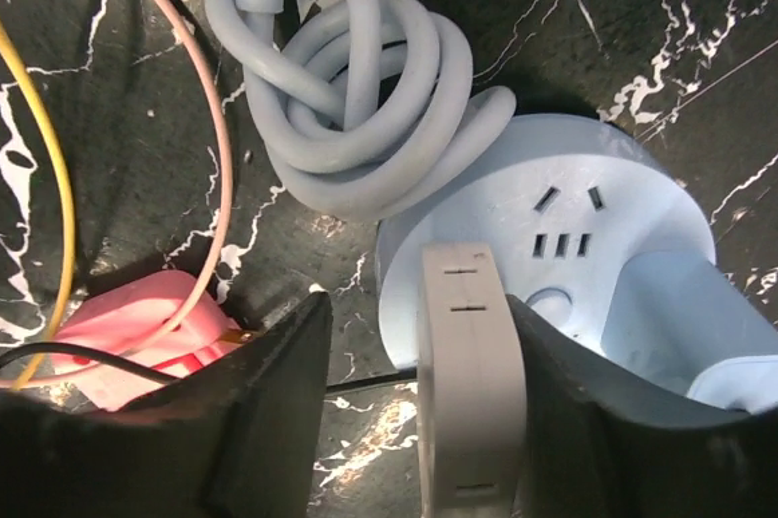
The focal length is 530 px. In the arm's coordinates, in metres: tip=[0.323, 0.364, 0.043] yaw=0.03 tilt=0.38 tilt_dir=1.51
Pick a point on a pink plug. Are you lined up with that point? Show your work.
Pink plug: pixel (111, 323)
Spot straight below the gripper: (412, 304)
Gap right in the image ≈ -0.095 m
Gap up in the image ≈ -0.014 m
Image right, in the arm's axes = (cos(yaw), sin(yaw)) = (cos(0.03), sin(0.03)) = (1.000, 0.030)
Image up, in the arm's axes = (-sin(yaw), cos(yaw)) = (-0.030, 1.000)
Move = gap right · image right + gap up · image up = -0.095 · (1.000, 0.030) + (-0.014) · (-0.030, 1.000) = (-0.095, -0.017) m
Target = tip + move = (0.323, 0.364) + (-0.095, -0.017) = (0.228, 0.347) m
Length of the move = √((-0.095)² + (-0.017)²) = 0.097 m
Lined up (within 0.02 m)? 0.097 ≥ 0.02, so no
